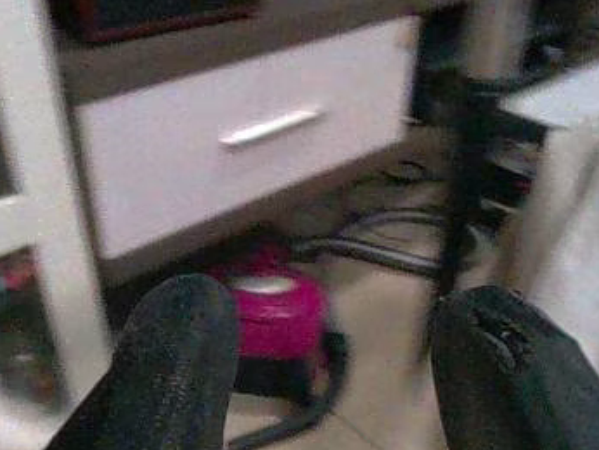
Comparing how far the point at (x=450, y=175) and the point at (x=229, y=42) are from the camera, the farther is the point at (x=229, y=42).
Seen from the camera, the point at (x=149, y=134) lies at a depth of 82.7 cm.
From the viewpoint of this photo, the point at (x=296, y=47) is 91.5 cm away.
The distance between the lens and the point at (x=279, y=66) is 90.7 cm.
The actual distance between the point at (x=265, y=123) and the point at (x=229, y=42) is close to 12.2 cm.
